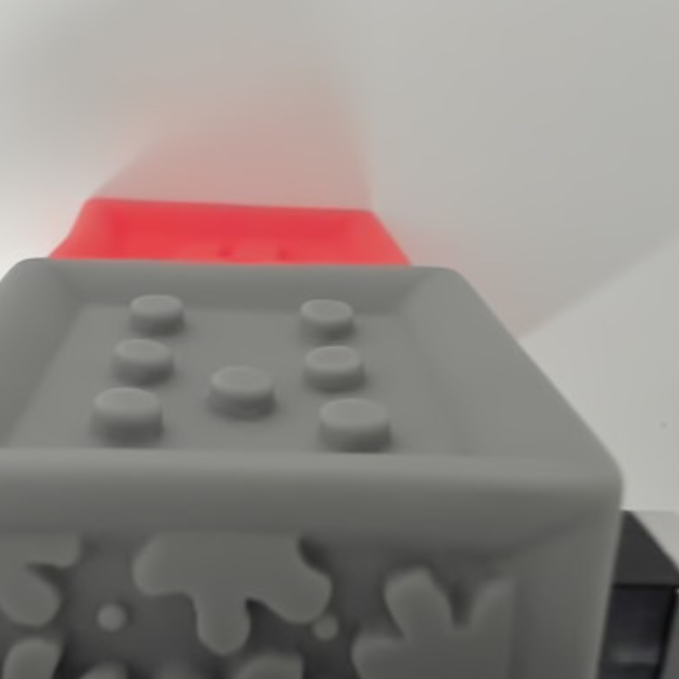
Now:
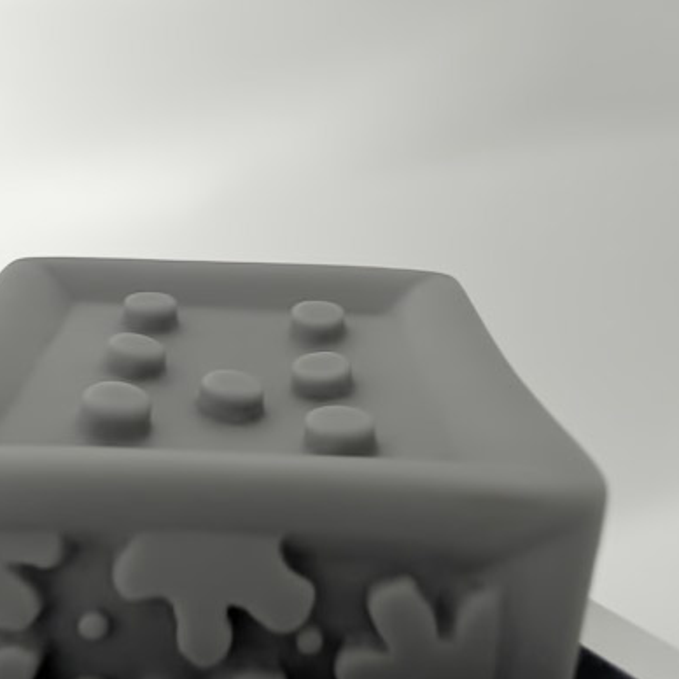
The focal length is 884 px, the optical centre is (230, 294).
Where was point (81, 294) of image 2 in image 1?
moved
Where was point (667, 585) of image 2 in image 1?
out of view
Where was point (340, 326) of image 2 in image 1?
moved
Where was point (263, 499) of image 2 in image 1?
moved
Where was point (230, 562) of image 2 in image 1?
moved
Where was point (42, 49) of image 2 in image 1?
out of view
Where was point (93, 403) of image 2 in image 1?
moved
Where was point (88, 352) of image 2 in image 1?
moved
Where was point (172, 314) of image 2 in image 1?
moved
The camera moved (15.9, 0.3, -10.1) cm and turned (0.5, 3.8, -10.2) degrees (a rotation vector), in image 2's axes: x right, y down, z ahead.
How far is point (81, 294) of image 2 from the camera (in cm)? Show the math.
Match in image 1: it moved, so can't triangulate
Depth by eye ≈ 10.1 cm
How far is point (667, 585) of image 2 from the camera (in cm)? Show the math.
Match in image 1: out of view, so can't triangulate
Depth by eye ≈ 30.0 cm
